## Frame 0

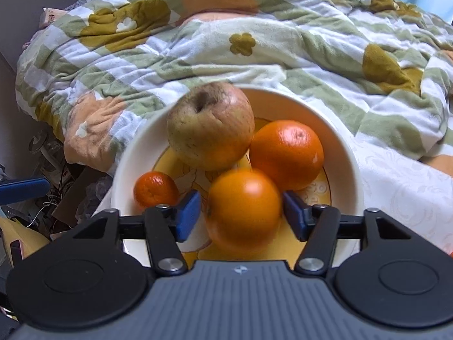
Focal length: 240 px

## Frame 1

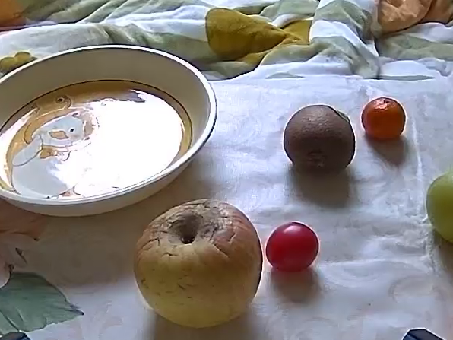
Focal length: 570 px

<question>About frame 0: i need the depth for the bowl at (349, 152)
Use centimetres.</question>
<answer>17.3 centimeters from the camera.</answer>
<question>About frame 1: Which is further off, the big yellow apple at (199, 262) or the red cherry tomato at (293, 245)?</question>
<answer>That would be the red cherry tomato.</answer>
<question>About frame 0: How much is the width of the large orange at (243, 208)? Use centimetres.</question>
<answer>The large orange at (243, 208): about 3.9 centimeters.</answer>
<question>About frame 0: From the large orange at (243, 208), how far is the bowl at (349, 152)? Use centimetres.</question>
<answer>They're about 10.5 centimeters apart.</answer>
